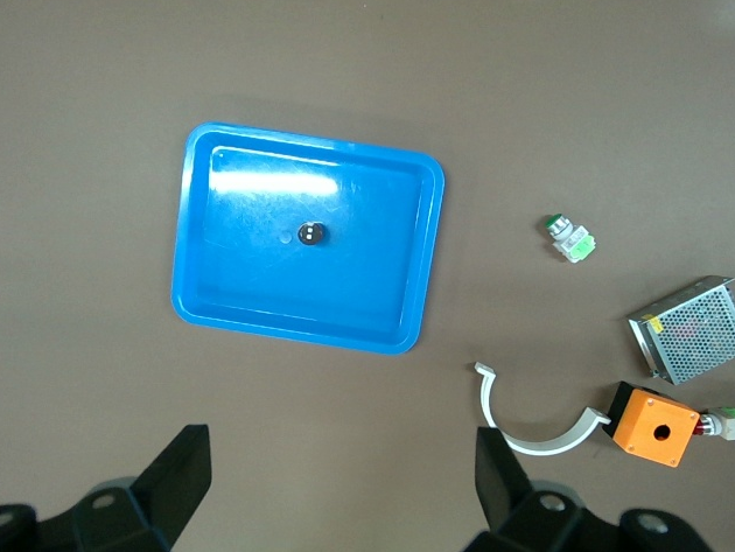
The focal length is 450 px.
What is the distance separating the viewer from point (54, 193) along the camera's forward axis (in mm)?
614

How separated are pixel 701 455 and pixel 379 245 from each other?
1.806 ft

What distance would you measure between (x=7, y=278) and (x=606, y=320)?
2.733ft

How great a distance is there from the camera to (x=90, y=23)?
0.587 m

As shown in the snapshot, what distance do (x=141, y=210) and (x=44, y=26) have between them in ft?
0.852

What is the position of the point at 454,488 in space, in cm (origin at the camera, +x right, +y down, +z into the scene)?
(12.6, 30.9, 65.1)

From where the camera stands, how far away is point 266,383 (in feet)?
2.095

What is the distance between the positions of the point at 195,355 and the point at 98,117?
0.344 metres

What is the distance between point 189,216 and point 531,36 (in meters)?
0.497

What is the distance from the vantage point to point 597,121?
0.585 meters

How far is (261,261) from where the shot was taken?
61.8cm

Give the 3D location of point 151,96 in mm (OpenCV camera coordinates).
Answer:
(-285, -236, 596)

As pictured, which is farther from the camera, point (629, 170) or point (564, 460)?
point (564, 460)

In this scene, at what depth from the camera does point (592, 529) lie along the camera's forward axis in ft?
0.329

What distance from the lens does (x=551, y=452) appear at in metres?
0.619

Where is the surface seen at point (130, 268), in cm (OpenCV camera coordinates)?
(-32.8, -1.0, 62.4)

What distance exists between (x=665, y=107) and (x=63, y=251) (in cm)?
82.8

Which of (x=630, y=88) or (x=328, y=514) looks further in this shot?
(x=328, y=514)

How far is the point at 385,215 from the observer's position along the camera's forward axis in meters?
0.606

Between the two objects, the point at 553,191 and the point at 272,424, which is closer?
the point at 553,191

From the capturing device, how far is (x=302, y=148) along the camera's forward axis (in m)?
0.583
